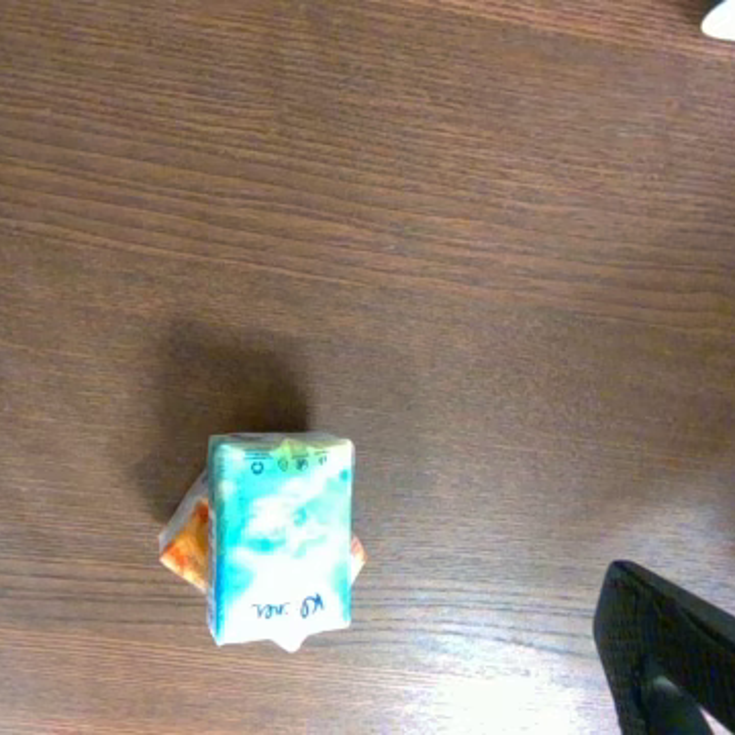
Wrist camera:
fingers to the teal packet @ <280, 472> how far
Report lengths in metres.
Answer: 0.143 m
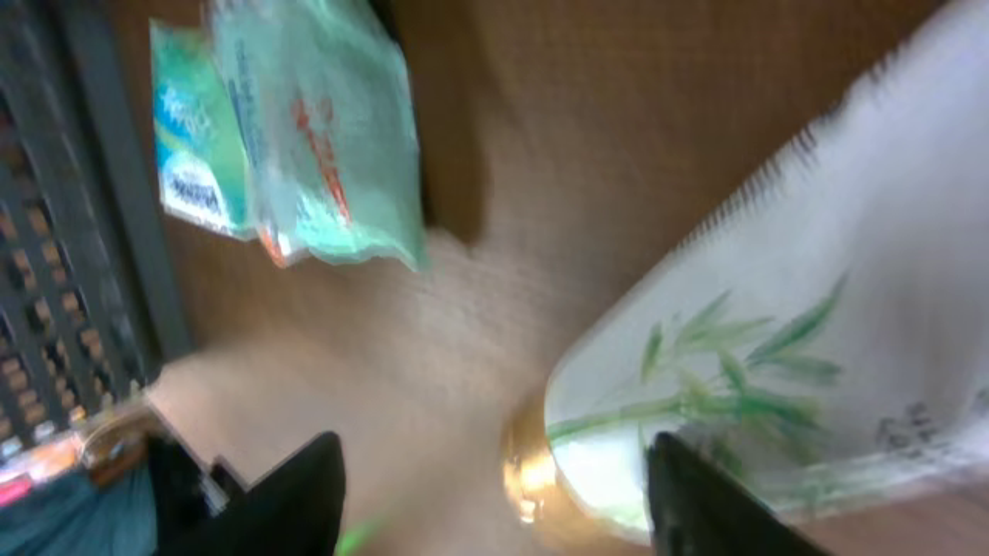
fingers to the green wipes pack @ <204, 176> how far
Report lengths in metres.
Answer: 0.174 m
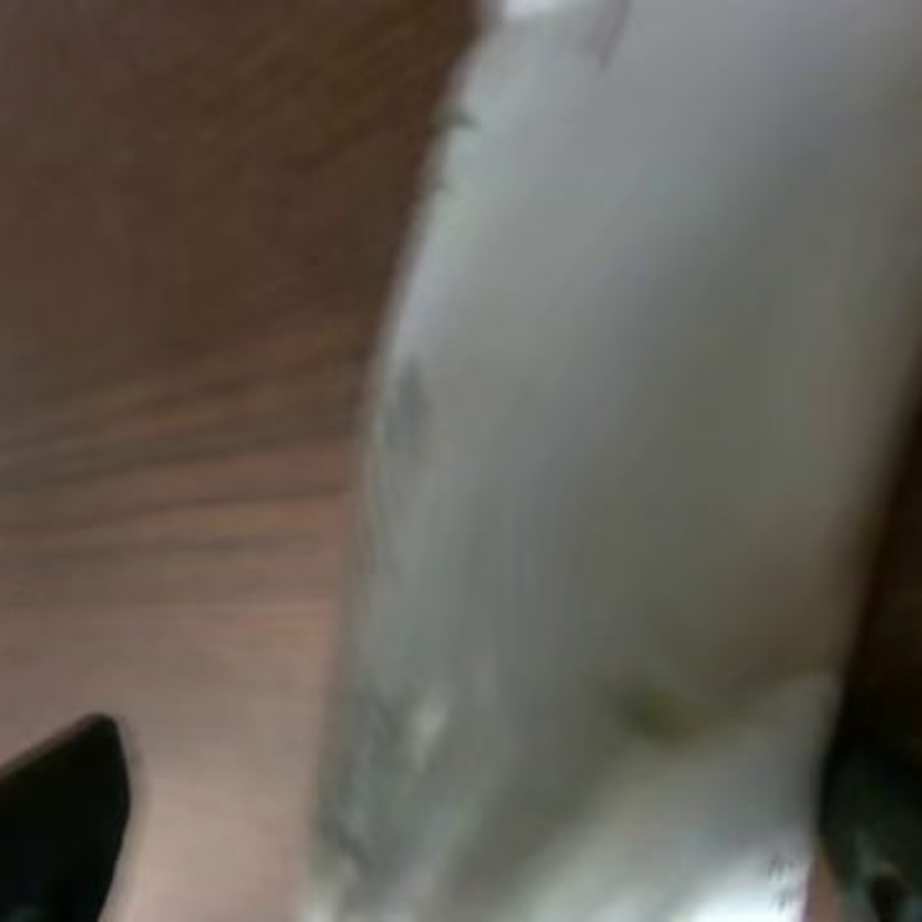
fingers to the Pantene tube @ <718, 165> how far
Report lengths in metres.
Answer: 0.069 m
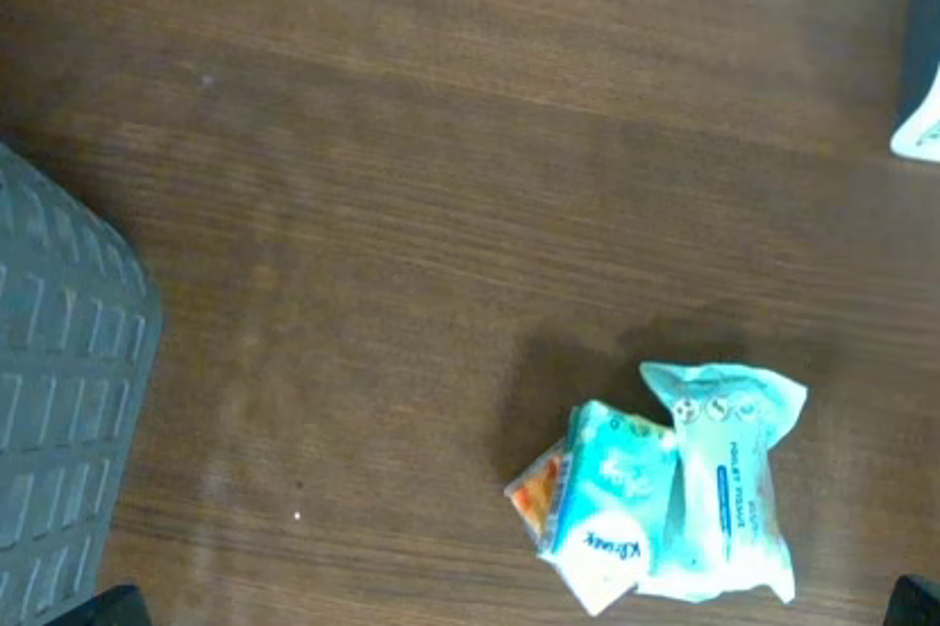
fingers to the teal packet @ <732, 402> how far
Report lengths in metres.
Answer: 0.278 m
